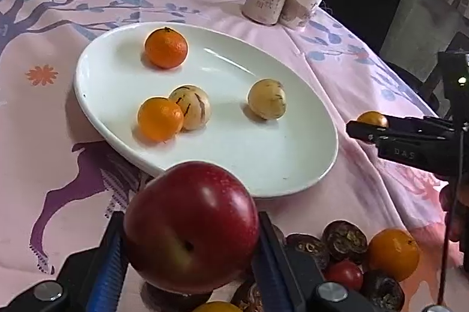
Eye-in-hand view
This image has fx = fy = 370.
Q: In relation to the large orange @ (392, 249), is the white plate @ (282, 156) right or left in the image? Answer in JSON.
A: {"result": "left"}
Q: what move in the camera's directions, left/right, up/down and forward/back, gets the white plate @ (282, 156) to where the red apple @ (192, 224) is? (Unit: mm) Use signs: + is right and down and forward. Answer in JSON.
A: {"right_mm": -87, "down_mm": 1, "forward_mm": -242}
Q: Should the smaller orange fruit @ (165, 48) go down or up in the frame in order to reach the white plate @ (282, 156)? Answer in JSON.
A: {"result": "down"}
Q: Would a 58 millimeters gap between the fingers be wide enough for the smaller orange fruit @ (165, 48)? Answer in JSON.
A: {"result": true}
